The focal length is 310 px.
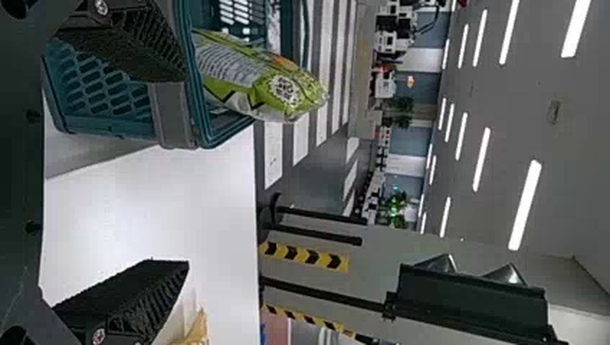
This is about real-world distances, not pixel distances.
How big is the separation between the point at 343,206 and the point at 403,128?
8283mm

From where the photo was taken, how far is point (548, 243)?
3181 millimetres

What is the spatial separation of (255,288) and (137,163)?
0.544 metres

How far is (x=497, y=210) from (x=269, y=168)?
3887mm

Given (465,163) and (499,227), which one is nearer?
(499,227)

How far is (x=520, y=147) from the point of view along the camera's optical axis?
4269mm

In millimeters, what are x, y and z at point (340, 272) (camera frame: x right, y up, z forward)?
(295, -853, 2620)

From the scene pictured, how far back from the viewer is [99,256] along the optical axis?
14.47 inches

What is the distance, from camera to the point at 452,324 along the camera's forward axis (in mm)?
1628

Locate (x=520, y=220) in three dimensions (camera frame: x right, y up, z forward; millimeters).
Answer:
(2690, -622, 3872)

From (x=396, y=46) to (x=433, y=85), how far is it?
5.848m

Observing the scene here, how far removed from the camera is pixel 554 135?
11.085 ft

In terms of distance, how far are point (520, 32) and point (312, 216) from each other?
4602 mm

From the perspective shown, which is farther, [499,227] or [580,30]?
[499,227]

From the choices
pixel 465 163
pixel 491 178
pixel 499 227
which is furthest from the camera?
pixel 465 163

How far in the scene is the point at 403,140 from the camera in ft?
47.788

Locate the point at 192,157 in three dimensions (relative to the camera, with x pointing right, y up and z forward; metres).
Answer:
(-0.184, 0.022, 0.508)

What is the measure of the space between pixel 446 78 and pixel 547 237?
34.514ft

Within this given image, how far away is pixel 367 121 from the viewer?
6845 mm

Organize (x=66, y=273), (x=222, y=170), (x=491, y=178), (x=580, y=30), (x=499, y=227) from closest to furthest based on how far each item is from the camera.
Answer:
(x=66, y=273) < (x=222, y=170) < (x=580, y=30) < (x=499, y=227) < (x=491, y=178)

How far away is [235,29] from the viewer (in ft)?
1.664

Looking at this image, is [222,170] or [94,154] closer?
[94,154]

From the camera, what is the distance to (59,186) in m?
0.309
